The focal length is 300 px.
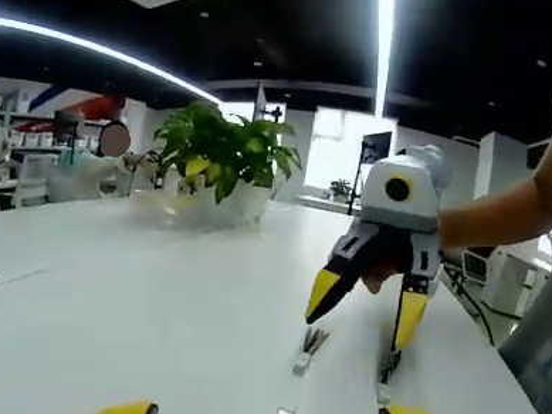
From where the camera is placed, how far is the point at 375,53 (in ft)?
11.140

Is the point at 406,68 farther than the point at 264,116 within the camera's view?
Yes

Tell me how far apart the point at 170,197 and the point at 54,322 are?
1.658 ft

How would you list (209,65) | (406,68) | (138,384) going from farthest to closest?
(209,65)
(406,68)
(138,384)

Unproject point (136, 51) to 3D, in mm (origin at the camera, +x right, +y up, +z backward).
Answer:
(-2094, 2546, -3889)

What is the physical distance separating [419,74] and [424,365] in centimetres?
426.7

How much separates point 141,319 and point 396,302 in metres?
0.329

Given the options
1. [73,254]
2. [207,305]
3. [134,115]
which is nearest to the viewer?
[207,305]

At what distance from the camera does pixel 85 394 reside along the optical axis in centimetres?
12.7

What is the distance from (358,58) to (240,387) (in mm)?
4276

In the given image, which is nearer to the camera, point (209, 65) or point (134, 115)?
point (209, 65)

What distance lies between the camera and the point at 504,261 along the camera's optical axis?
2753mm

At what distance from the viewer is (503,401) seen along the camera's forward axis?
160 mm

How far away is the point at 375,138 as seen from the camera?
2.928 m

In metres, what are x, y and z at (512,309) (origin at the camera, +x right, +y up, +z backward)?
(2.997, -1.091, -2.725)

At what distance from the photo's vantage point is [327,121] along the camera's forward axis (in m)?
5.393

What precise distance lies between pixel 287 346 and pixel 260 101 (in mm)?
2037

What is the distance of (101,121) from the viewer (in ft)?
17.095

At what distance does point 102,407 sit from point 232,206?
0.603 meters

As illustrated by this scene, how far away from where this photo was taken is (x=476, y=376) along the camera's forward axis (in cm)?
20.3

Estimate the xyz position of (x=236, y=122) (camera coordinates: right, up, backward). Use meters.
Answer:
(-0.095, 0.209, -0.713)

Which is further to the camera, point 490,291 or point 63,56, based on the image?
point 63,56

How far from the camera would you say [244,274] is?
0.407 m
